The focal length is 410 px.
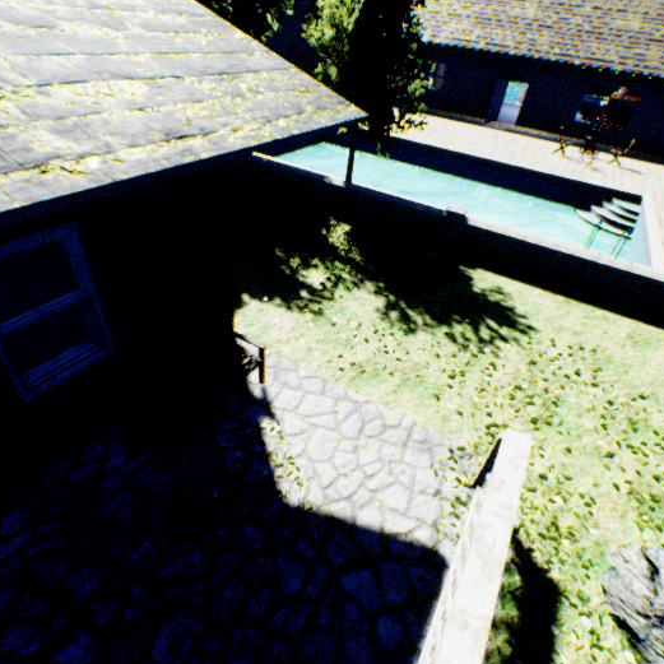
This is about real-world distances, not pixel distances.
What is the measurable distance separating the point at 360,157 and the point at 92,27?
1884 centimetres

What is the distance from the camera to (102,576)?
3817mm

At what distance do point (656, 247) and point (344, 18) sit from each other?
10.5 m

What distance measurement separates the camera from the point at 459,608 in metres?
2.92

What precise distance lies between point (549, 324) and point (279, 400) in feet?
18.7

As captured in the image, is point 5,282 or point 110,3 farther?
point 5,282

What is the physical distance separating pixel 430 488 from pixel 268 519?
196 cm

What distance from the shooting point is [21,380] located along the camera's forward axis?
4064mm

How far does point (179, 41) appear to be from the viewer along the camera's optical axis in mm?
4090

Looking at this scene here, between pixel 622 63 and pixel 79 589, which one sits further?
pixel 622 63

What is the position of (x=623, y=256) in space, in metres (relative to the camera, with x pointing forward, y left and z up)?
(14.63, -10.48, 2.66)

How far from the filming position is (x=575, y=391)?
657 cm

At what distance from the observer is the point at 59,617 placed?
11.6 ft

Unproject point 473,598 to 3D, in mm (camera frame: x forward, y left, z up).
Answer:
(2979, -1060, -1999)

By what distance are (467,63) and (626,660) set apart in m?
29.4

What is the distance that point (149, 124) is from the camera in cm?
290

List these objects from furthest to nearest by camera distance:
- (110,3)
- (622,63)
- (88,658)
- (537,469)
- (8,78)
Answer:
(622,63), (537,469), (110,3), (88,658), (8,78)

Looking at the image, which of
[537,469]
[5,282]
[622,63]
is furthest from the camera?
[622,63]

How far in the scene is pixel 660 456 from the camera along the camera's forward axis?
223 inches

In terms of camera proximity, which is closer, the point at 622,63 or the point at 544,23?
the point at 622,63

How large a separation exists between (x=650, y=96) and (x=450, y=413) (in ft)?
84.4

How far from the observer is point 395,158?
20145mm

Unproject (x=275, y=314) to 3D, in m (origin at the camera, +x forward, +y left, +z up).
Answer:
(7.45, 1.02, 0.31)
